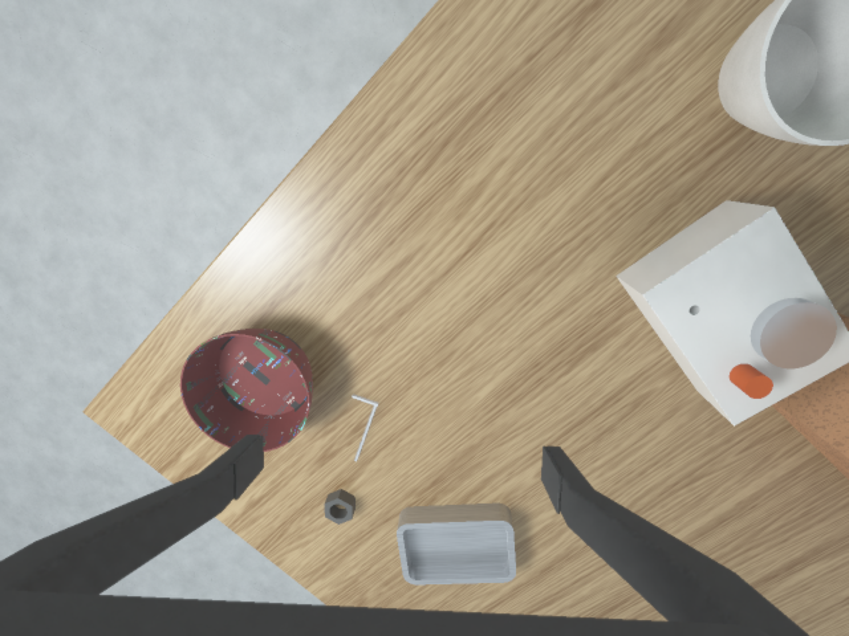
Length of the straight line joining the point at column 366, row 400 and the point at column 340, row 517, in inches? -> 5 inches.
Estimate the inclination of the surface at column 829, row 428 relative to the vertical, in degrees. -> 0 degrees.
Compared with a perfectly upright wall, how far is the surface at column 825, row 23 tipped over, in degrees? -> 16 degrees.
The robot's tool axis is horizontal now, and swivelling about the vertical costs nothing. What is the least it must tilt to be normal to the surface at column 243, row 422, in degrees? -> 17 degrees.
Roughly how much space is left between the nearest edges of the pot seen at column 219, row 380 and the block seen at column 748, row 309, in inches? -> 10 inches.
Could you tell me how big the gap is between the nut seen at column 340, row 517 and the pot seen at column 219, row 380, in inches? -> 3 inches.
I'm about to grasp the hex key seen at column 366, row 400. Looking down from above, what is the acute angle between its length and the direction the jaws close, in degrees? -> 72 degrees.
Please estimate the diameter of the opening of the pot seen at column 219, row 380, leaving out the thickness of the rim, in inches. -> 4 inches.
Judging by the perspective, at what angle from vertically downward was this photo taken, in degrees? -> 19 degrees.
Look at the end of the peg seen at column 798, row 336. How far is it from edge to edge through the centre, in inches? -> 2 inches.
